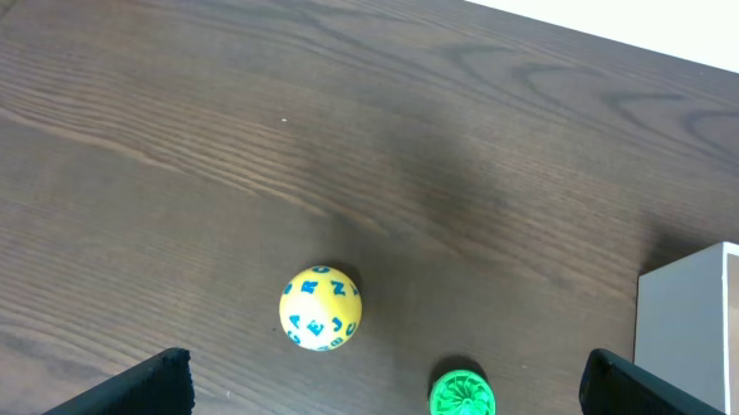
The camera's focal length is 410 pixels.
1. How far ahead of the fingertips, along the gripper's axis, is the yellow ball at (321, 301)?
Approx. 17.9 centimetres.
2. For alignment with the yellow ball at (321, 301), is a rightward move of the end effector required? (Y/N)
N.
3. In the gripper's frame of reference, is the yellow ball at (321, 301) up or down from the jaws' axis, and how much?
Down: 11.2 centimetres.
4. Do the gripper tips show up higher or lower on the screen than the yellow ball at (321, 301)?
Lower.
